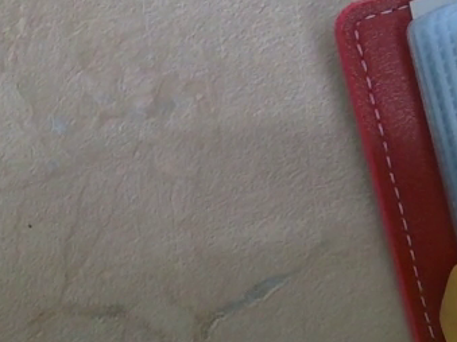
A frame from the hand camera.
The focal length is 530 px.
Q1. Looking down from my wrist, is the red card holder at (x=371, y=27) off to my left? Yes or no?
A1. no

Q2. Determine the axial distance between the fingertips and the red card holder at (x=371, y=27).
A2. 2.5 cm

